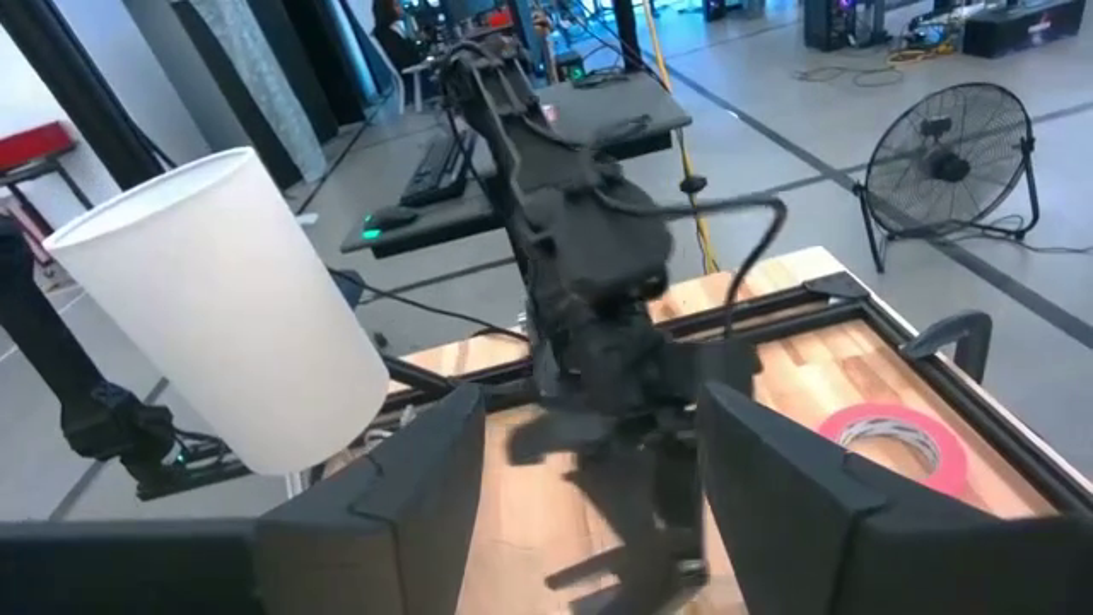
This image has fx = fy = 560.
How far does the white bucket extend at its longest? -> 281 millimetres.
Give the depth of the white bucket relative to the camera. -> 402 millimetres.
